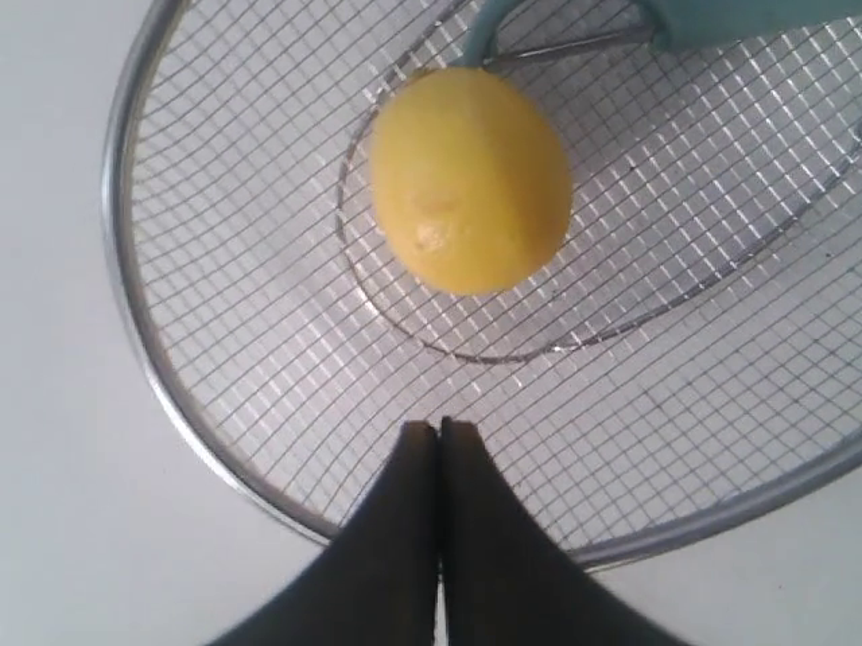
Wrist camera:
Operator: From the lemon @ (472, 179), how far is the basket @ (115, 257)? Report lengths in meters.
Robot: 0.089 m
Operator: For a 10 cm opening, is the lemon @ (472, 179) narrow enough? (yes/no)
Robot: yes
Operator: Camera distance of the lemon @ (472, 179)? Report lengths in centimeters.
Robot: 16.3 cm
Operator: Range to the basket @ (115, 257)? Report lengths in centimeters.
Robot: 16.2 cm
